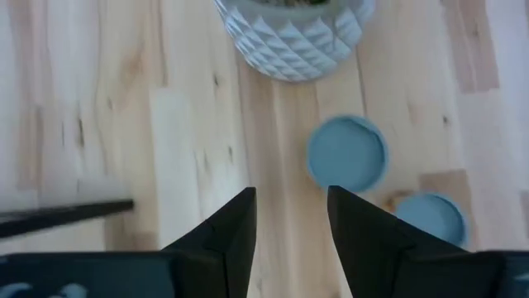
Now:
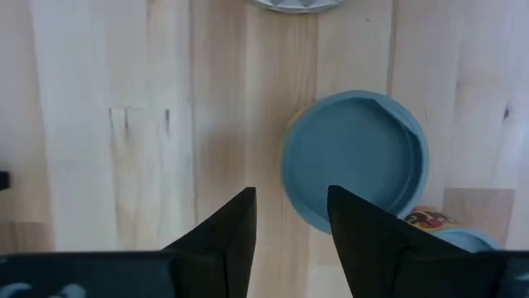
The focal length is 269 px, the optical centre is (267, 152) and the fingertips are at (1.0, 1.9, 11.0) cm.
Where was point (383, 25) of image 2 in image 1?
[354, 81]
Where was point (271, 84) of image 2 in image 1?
[292, 123]
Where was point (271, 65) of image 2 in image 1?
[291, 112]
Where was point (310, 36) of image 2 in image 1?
[311, 93]
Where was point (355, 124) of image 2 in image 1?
[343, 134]
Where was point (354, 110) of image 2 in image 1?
[340, 126]
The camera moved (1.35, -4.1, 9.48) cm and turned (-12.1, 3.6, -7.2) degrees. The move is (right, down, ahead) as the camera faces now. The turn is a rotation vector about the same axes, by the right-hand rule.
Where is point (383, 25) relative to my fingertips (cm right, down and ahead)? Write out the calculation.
Same point in image 1: (354, 81)
Lens distortion: small
Without the rotation = (354, 81) rotated by (12.1, -3.6, 7.2) degrees = (354, 30)
Disparity in x = 354 − 383 = -29 px
Pixels from centre = 354 − 267 = 87 px
Depth = (focal length × move right − pixels from centre × move ahead) ÷ disparity = (269 × 1.35 − 87 × 9.48) ÷ (-29) = (363.15 − 824.76) ÷ (-29) = -461.61 ÷ (-29) = 15.9 cm
Right of the camera = (x − centre x) × depth ÷ focal length = (383 − 267) × 15.9 ÷ 269 = 6.9 cm
Down from the camera = (y − centre y) × depth ÷ focal length = (25 − 152) × 15.9 ÷ 269 = -7.5 cm
From the fingertips = (right, down, depth) − fingertips = (6.9, -7.5, 15.9) − (1.0, 1.9, 11.0) = (5.9, -9.4, 4.9) cm
Is that point where the fingertips would close? no
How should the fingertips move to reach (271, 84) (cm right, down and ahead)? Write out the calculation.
Same point in image 1: (292, 123)
Lens distortion: small
Without the rotation = (292, 123) rotated by (12.1, -3.6, 7.2) degrees = (283, 66)
Disparity in y = 66 − 84 = -18 px
Pixels from centre = 66 − 152 = -86 px
Depth = (focal length × move down − pixels from centre × move ahead) ÷ disparity = (269 × (-4.1) − (-86) × 9.48) ÷ (-18) = (-1102.9 − (-815.28)) ÷ (-18) = -287.62 ÷ (-18) = 16.0 cm
Right of the camera = (x − centre x) × depth ÷ focal length = (271 − 267) × 16.0 ÷ 269 = 0.2 cm
Down from the camera = (y − centre y) × depth ÷ focal length = (84 − 152) × 16.0 ÷ 269 = -4.0 cm
From the fingertips = (right, down, depth) − fingertips = (0.2, -4.0, 16.0) − (1.0, 1.9, 11.0) = (-0.8, -5.9, 5.0) cm
Is that point where the fingertips would close? no
